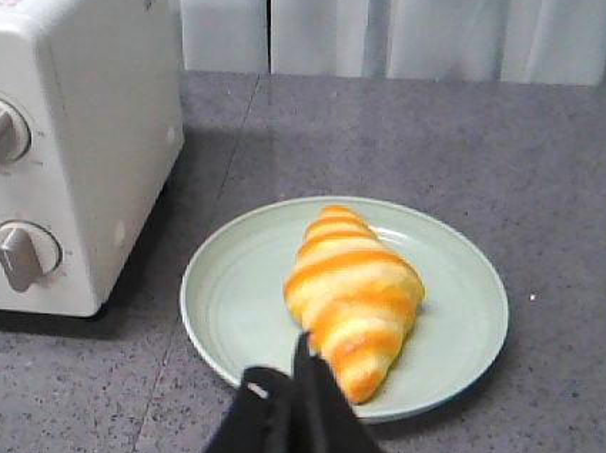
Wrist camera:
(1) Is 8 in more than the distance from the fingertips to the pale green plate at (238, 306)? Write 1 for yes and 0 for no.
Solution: 0
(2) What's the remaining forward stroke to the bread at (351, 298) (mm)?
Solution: 253 mm
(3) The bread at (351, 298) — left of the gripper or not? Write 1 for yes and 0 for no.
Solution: 0
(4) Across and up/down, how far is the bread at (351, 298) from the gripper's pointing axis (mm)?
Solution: right: 41 mm / down: 104 mm
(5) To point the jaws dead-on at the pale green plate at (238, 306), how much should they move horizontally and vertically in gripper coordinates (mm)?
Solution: left: 25 mm / down: 131 mm
